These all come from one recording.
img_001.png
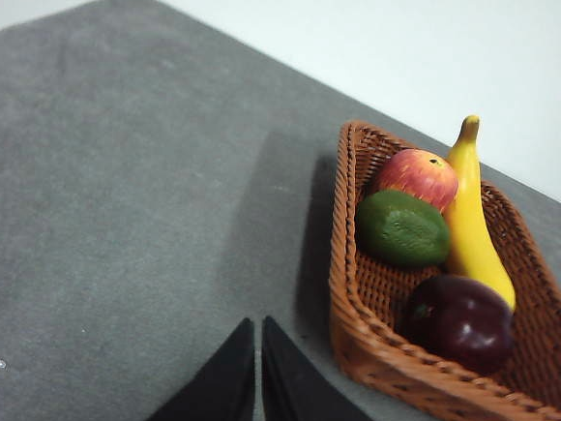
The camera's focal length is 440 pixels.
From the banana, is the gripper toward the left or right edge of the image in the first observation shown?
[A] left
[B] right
[A] left
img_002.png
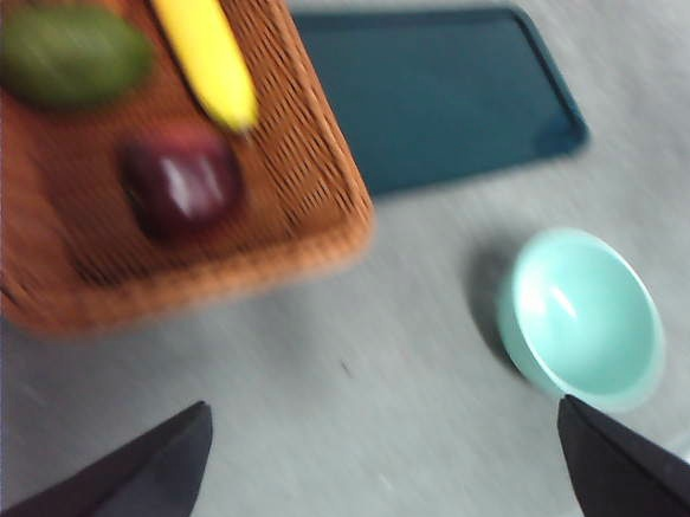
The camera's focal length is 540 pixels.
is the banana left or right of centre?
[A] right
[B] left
[B] left
